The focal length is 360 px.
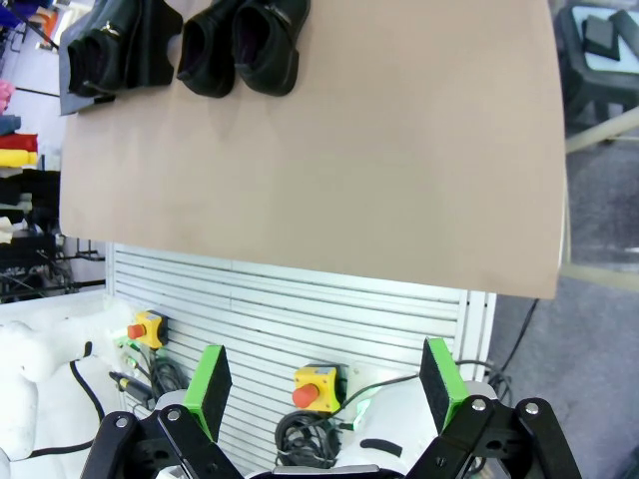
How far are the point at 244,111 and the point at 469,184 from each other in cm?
37.5

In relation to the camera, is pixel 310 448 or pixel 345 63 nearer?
pixel 345 63

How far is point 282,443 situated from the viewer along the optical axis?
0.706 m

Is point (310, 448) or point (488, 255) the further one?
point (310, 448)

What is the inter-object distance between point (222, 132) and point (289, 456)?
66.9 cm

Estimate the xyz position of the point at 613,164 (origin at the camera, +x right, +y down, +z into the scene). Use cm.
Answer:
(107.7, -30.3, 99.1)

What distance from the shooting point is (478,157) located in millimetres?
419

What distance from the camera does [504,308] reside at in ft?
3.931

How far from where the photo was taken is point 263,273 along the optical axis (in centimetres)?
73.9

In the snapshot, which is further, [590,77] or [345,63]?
[590,77]

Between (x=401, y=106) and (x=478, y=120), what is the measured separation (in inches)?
4.14

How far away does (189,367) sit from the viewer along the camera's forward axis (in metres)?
0.865

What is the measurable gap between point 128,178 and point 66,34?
495 mm

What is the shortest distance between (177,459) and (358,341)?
587 mm

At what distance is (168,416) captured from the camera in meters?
0.092

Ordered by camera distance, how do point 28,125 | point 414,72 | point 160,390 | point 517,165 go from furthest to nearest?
point 28,125 → point 160,390 → point 414,72 → point 517,165

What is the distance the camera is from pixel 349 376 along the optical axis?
2.178 ft

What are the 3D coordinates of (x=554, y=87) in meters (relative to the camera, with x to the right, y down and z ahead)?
(0.300, -0.203, 0.362)

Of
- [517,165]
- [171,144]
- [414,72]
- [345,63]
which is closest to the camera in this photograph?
[517,165]

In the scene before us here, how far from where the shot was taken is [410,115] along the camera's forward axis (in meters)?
0.452

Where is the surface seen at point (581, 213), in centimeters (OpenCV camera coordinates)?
(94.4, -12.2, 106.6)

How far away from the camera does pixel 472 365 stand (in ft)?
1.838

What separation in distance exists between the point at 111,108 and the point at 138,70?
0.220 metres
